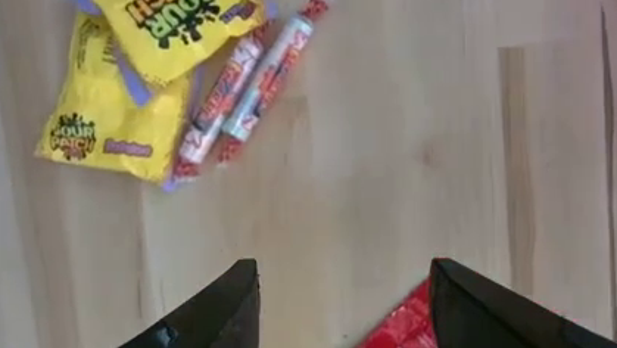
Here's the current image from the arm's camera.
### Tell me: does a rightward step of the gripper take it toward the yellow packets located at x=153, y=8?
no

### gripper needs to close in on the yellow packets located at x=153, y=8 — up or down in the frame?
up

